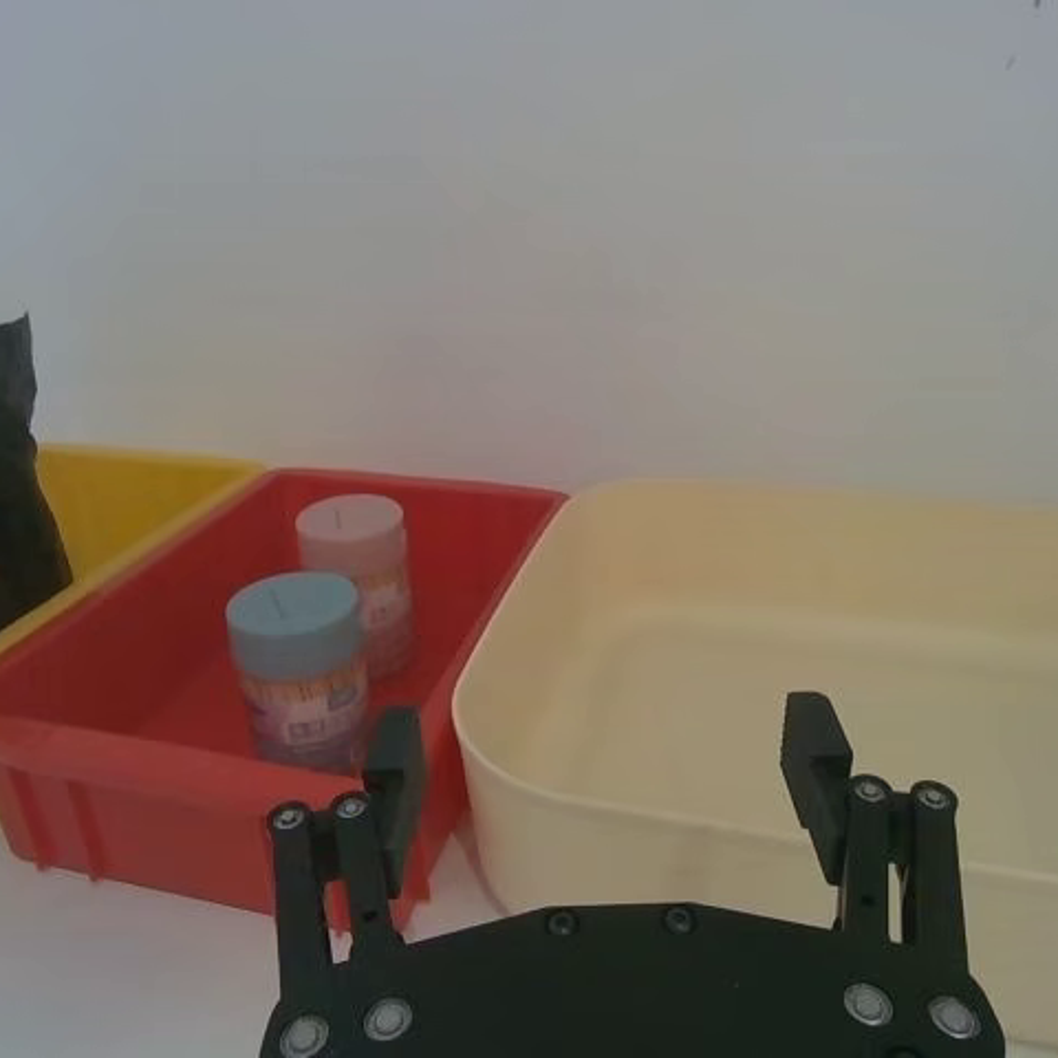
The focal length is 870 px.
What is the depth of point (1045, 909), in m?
0.22
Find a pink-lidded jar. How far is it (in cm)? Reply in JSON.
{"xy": [349, 534], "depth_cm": 39.3}
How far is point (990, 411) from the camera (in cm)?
47.4
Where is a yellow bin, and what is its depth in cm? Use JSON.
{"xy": [117, 501], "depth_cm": 52.8}
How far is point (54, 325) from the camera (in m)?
0.58
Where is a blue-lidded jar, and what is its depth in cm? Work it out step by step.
Location: (294, 622)
Edge pixels: (240, 682), (365, 667)
Span in the image = √((365 - 240)² + (682 - 667)²) = 126 px
True span ≈ 4.6 cm
Distance from the camera = focal length × true span / span in the image = 870 × 4.6 / 126 = 31.8 cm
